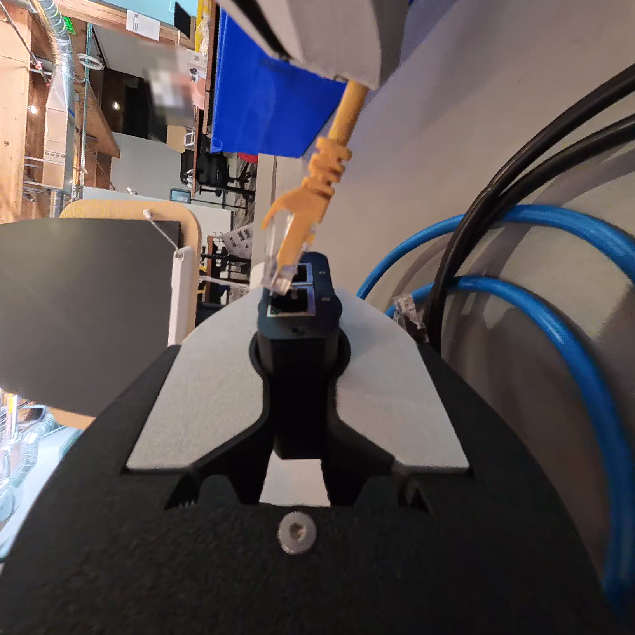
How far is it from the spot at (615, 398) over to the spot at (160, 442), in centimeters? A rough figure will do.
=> 12 cm
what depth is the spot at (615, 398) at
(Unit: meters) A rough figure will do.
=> 0.09 m
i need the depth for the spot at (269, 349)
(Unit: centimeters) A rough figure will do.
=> 8 cm
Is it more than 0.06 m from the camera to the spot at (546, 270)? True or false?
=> True
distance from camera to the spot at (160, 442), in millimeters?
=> 65 mm
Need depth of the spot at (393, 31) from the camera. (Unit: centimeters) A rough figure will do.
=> 5 cm
